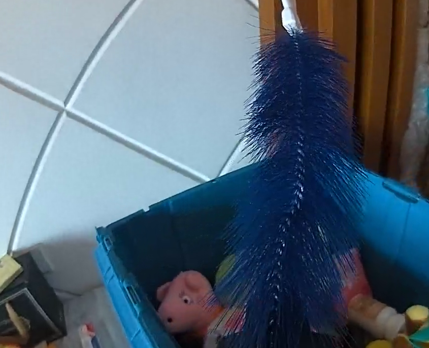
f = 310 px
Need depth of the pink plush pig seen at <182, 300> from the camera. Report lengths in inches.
17.6 inches
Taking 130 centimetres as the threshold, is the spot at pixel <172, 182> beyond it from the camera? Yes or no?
no
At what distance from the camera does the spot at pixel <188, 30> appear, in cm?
64.1 centimetres
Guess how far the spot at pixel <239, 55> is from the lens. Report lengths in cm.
71.6 centimetres
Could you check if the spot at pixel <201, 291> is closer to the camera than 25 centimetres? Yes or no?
no
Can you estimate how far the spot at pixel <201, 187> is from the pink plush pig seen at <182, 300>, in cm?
17.8 centimetres
